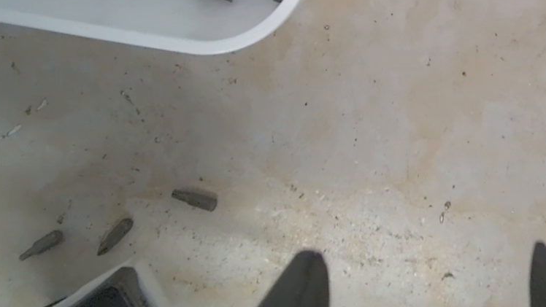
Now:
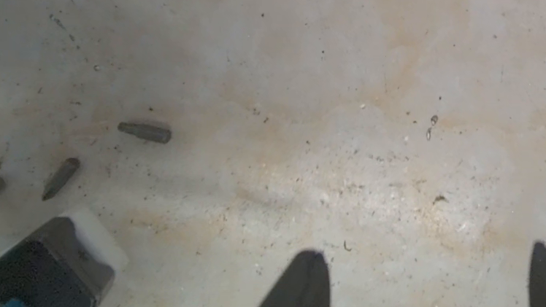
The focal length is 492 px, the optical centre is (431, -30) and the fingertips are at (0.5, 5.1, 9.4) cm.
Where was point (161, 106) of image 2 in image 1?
[210, 177]
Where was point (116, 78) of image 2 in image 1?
[173, 149]
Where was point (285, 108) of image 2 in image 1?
[319, 186]
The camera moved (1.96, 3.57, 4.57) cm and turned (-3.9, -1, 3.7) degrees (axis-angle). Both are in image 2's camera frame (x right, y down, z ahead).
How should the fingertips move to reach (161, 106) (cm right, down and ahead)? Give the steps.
Match in image 1: (210, 177)
Lens distortion: small
Without the rotation = (210, 177) rotated by (3.9, 1, -3.7) degrees = (238, 150)
Parallax in x = 238 - 161 = 77 px
Pixels from centre = 238 - 431 = -193 px
Depth = (focal length · move right - pixels from centre · move ahead) / parallax = (492 · 1.96 - (-193) · 4.57) / 77 = (964.32 - (-882.01)) / 77 = 1846.33 / 77 = 24.0 cm
Right of the camera ≈ -13.2 cm
Down from the camera ≈ 6.2 cm
Offset = (right, down, depth) - fingertips = (-13.2, 6.2, 24.0) - (0.5, 5.1, 9.4) = (-13.7, 1.1, 14.6) cm
Between the fingers? no
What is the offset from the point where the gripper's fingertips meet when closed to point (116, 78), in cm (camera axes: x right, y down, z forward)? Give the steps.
Match in image 1: (173, 149)
Lens distortion: small
Without the rotation = (173, 149) rotated by (3.9, 1, -3.7) degrees = (200, 126)
Parallax in x = 200 - 116 = 84 px
Pixels from centre = 200 - 431 = -231 px
Depth = (focal length · move right - pixels from centre · move ahead) / parallax = (492 · 1.96 - (-231) · 4.57) / 84 = (964.32 - (-1055.67)) / 84 = 2019.99 / 84 = 24.0 cm
Right of the camera ≈ -15.4 cm
Down from the camera ≈ 4.9 cm
Offset = (right, down, depth) - fingertips = (-15.4, 4.9, 24.0) - (0.5, 5.1, 9.4) = (-15.9, -0.2, 14.6) cm
Between the fingers? no
